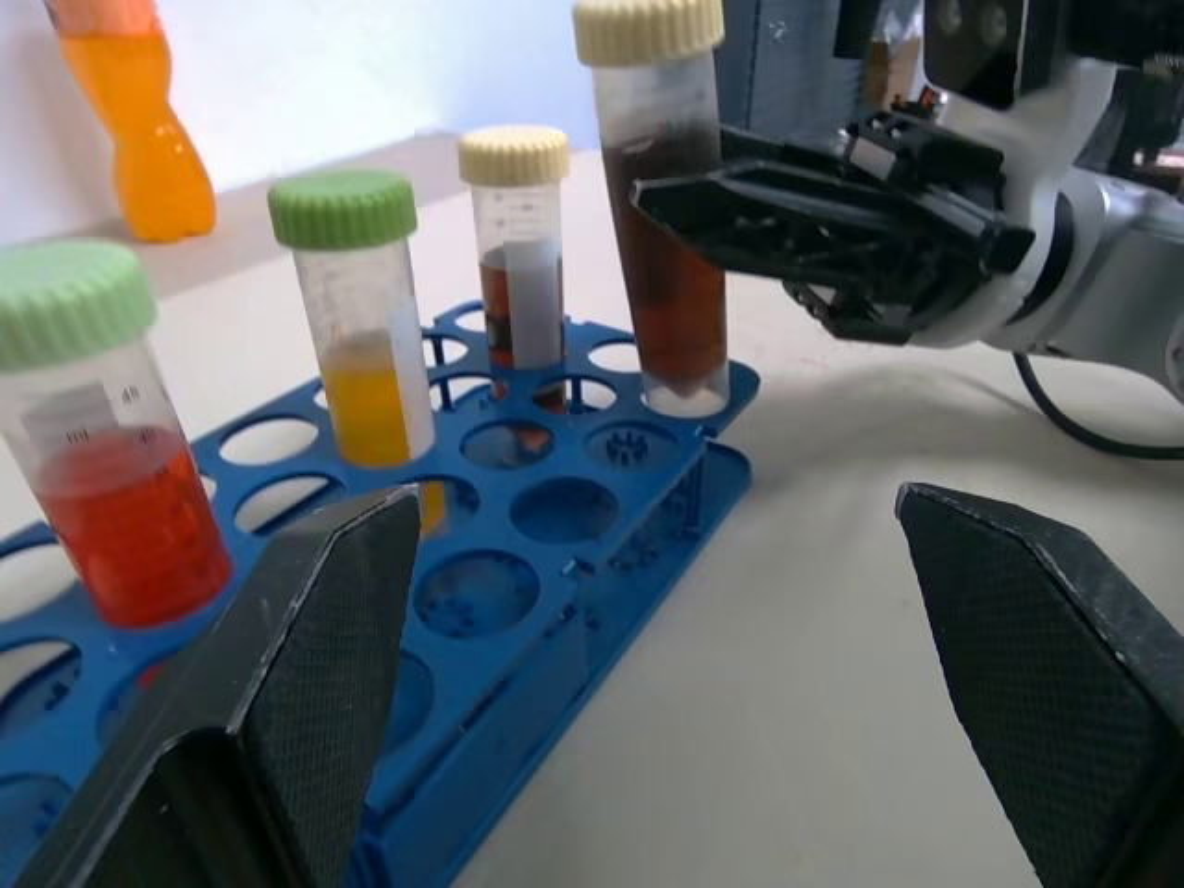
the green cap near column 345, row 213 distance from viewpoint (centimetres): 17.2
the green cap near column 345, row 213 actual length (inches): 1.3
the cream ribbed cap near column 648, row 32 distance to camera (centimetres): 17.9
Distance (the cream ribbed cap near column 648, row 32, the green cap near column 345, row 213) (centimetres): 8.7
